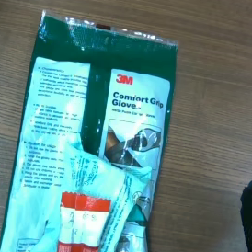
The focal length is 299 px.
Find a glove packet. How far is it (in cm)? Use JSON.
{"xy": [98, 111], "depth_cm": 26.9}
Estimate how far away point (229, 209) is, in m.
0.28
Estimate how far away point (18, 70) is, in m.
0.28
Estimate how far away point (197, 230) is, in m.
0.28
